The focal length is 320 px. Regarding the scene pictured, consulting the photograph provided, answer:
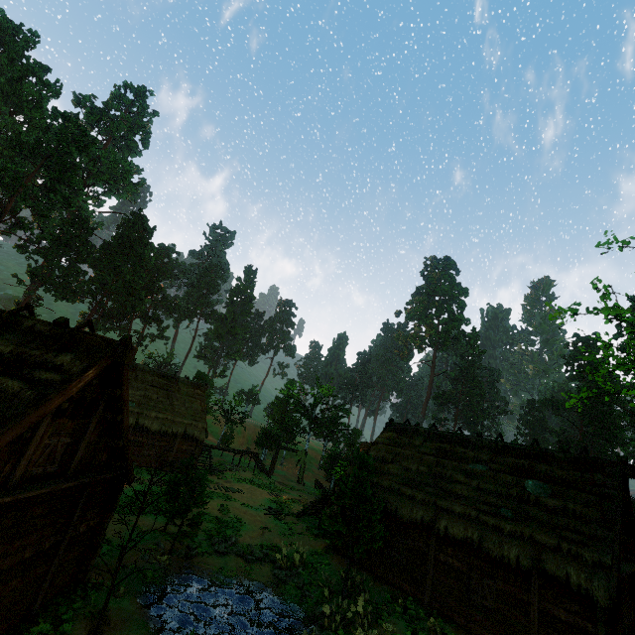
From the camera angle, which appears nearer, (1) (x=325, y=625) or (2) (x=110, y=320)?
(1) (x=325, y=625)

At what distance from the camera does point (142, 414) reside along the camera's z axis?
85.7 feet

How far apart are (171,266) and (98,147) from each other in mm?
27173

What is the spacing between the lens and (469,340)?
225 ft

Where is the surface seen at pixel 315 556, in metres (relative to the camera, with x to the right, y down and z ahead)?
(-0.13, 12.88, 17.14)

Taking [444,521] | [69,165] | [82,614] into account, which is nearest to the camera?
[82,614]

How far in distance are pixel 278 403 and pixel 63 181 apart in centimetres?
4721

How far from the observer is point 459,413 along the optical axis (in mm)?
68625

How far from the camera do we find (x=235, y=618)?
1217 cm

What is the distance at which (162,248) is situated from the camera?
205 feet

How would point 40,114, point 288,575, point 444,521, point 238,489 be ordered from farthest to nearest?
point 40,114 → point 238,489 → point 288,575 → point 444,521

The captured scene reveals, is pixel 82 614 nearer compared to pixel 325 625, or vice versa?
pixel 82 614

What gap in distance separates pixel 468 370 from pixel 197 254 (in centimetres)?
6838

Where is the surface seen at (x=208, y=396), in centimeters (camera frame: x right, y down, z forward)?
(-1759, 1277, 5141)

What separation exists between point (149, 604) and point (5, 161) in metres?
48.4

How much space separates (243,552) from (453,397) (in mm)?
63134

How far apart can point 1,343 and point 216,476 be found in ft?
82.6

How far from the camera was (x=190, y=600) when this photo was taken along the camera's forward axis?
13.0m

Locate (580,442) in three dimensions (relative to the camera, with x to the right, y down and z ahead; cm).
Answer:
(4781, 2260, 5762)

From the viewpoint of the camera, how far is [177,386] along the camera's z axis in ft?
101

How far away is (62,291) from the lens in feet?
138

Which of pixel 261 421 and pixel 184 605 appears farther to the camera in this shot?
pixel 261 421

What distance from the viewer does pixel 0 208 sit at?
40906 millimetres
